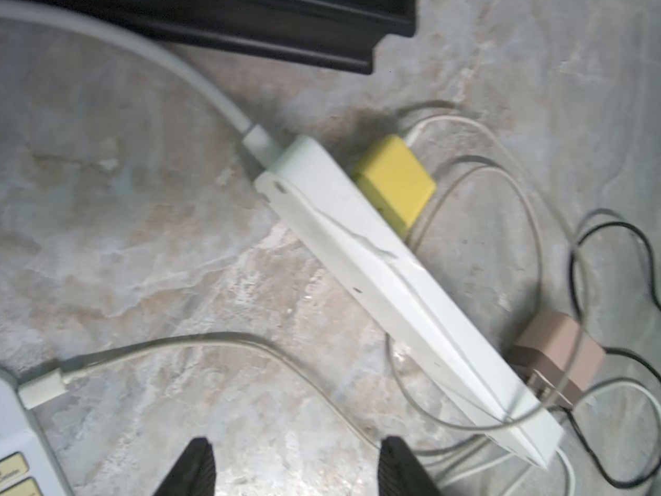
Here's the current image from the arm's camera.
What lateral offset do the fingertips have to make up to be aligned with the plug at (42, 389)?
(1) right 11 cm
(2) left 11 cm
2
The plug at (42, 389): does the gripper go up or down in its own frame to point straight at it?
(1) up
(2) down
2
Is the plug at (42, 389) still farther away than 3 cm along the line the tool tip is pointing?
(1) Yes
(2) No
1
